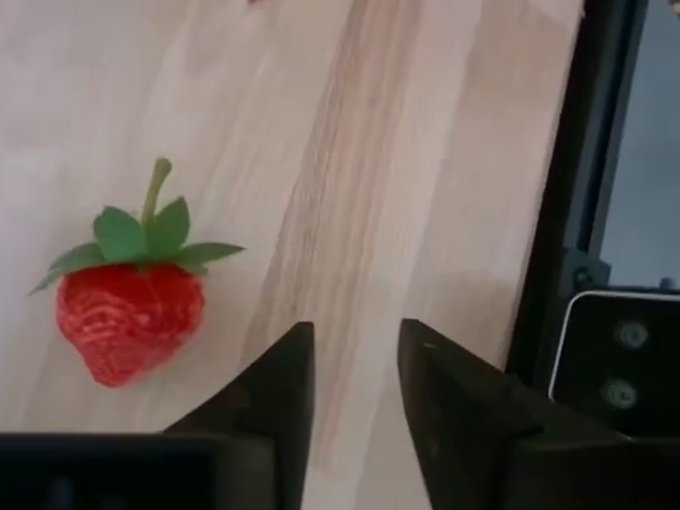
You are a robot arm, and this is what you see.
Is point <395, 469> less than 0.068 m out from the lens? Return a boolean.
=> False
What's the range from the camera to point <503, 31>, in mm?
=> That's 165 mm.
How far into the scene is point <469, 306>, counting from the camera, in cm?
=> Its depth is about 15.4 cm.
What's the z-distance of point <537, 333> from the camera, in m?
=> Close to 0.163 m.
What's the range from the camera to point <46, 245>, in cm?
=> 10.4 cm from the camera.
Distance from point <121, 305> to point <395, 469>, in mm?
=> I'd say 97 mm.
